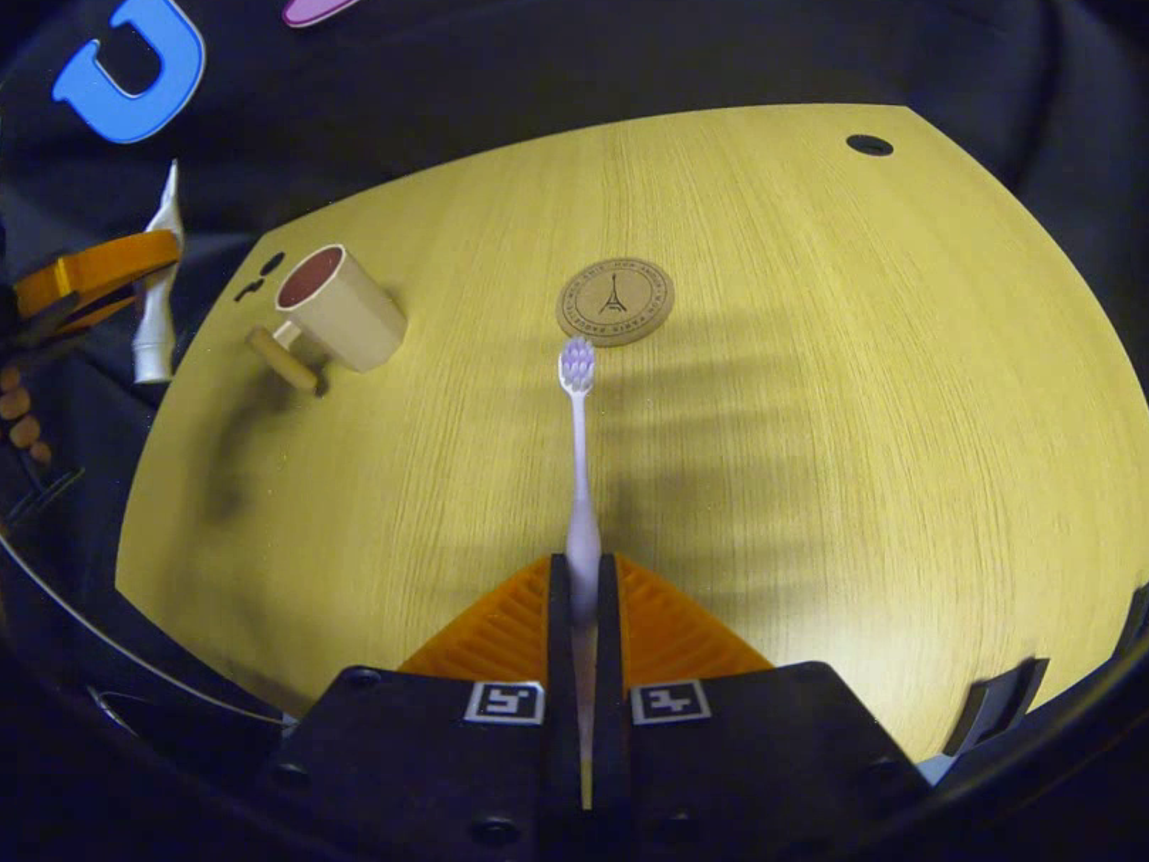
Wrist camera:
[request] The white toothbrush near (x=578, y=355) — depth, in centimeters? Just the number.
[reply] 17.7
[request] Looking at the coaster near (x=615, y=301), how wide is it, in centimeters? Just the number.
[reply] 9.2
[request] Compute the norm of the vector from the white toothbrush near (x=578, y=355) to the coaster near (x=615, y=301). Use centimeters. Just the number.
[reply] 18.7
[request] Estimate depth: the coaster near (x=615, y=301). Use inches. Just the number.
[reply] 13.9
